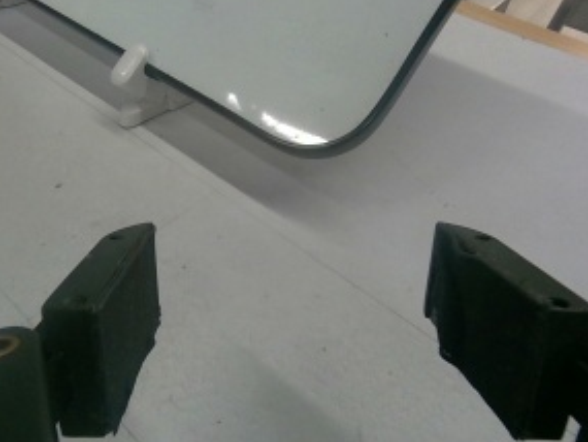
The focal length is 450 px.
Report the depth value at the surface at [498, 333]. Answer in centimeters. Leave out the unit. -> 8.0
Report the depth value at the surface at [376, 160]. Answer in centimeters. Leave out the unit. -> 23.6
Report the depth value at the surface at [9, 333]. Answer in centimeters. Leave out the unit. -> 6.4
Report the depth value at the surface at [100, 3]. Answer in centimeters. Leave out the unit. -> 22.5
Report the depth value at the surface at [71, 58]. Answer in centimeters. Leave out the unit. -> 26.1
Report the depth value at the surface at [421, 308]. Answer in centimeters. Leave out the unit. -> 17.5
